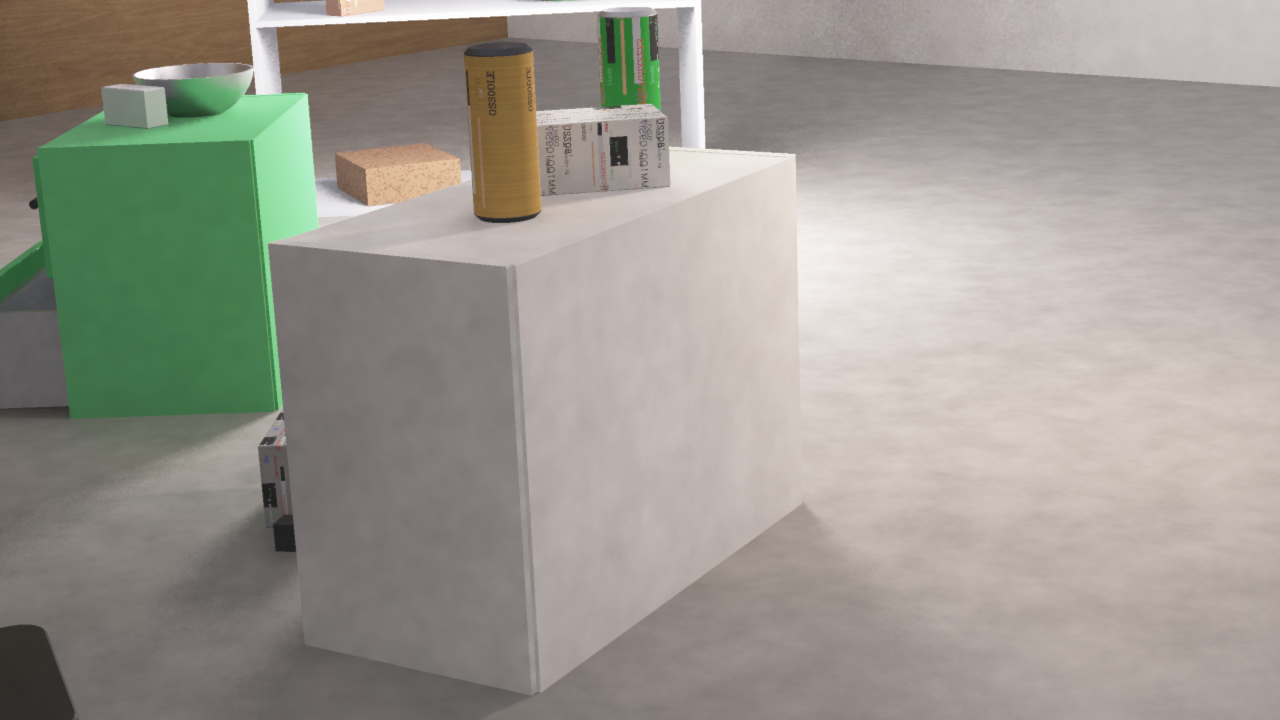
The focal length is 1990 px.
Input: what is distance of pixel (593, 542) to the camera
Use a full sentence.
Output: The camera is separated from pixel (593, 542) by 1.54 m.
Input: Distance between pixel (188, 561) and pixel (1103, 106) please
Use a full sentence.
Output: Between pixel (188, 561) and pixel (1103, 106), the distance is 2.69 m.
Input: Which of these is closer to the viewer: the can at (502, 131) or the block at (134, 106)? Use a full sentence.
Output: Between the can at (502, 131) and the block at (134, 106), the one more in the foreground is the can.
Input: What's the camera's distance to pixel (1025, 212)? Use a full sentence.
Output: The distance from the camera to pixel (1025, 212) comes out to 3.07 m.
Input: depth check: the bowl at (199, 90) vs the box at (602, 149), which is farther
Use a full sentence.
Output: Of the bowl at (199, 90) and the box at (602, 149), the one farther from the camera is the bowl.
